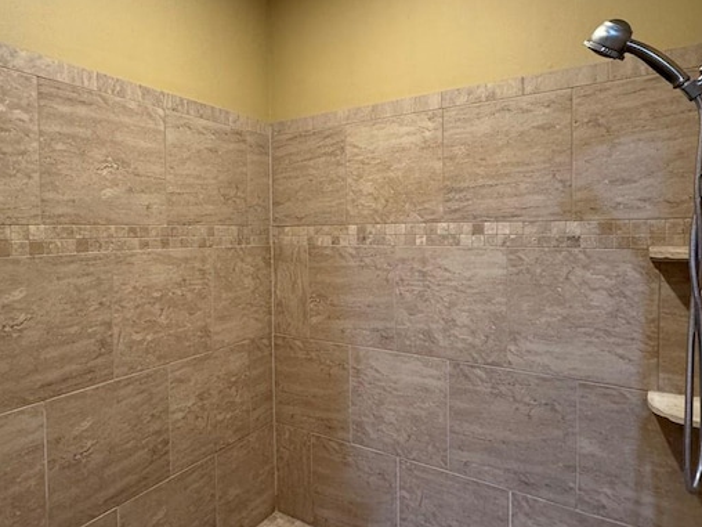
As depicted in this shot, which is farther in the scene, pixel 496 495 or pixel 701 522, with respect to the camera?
pixel 496 495

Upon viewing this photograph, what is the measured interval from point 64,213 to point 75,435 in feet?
1.98

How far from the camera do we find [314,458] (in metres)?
1.82

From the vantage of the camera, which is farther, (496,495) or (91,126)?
(496,495)

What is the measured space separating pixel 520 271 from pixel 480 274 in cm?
12

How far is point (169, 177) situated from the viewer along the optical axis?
141 centimetres

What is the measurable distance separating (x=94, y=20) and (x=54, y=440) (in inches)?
46.0

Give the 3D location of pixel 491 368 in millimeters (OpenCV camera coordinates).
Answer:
(445, 332, 1443)

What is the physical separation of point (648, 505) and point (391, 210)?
3.68ft

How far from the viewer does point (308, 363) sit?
5.89ft

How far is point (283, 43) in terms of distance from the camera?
5.83 feet

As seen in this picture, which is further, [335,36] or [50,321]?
[335,36]

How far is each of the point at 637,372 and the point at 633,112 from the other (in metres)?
0.71

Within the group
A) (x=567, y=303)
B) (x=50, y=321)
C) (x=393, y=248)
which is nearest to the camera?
(x=50, y=321)

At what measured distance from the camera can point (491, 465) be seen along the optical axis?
1469 millimetres

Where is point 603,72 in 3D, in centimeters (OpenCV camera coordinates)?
(71, -54, 124)

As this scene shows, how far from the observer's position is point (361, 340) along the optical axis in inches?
65.7

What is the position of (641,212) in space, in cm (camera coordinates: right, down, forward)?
(79, -14, 122)

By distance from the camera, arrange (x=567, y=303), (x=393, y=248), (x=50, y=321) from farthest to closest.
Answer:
1. (x=393, y=248)
2. (x=567, y=303)
3. (x=50, y=321)

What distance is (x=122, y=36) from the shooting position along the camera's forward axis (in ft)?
4.15

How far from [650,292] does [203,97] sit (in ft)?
5.02

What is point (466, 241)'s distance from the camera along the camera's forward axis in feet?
4.75

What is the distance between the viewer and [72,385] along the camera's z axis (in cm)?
118
